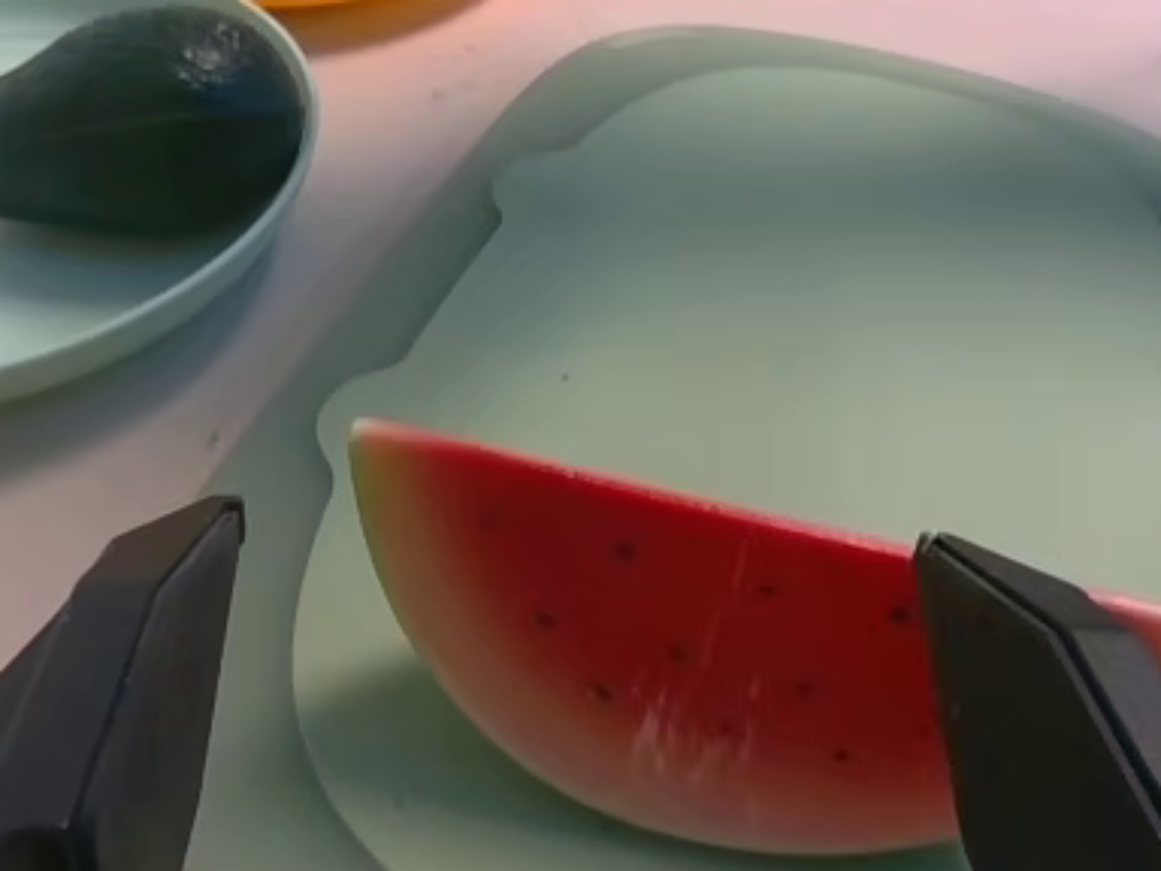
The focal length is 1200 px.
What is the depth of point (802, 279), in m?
0.304
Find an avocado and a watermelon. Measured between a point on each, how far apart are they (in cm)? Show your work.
Avocado: at (155, 125), depth ≈ 29.4 cm
Watermelon: at (705, 669), depth ≈ 18.0 cm
Offset in the image plane ≈ 16.3 cm
Depth offset = 29.4 - 18.0 = 11.4 cm
Total distance = √(offset in the image plane² + depth offset²) = √(16.3² + 11.4²) = 19.9 cm
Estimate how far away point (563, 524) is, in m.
0.175
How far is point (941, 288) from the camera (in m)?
0.301
